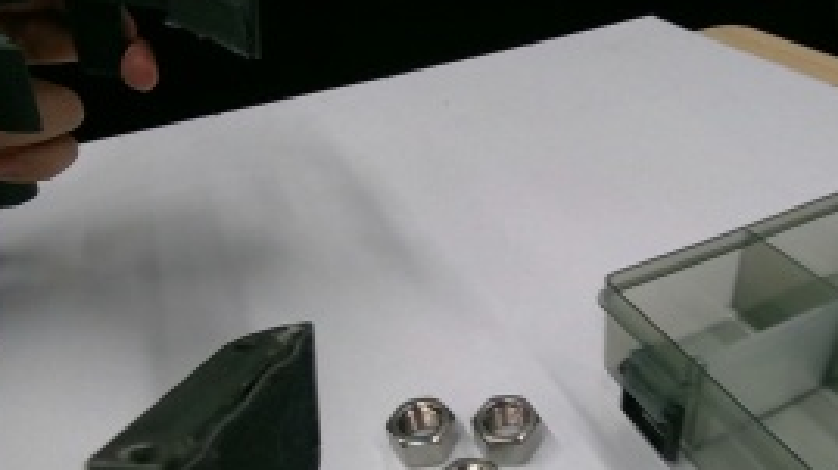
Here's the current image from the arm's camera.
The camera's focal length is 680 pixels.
What width must the gripper clear to close on the small steel hex nut at (509, 431)? -> Maybe 0.024 m.
Give me the range from the camera to the small steel hex nut at (509, 431). -> Estimated at 0.231 m.
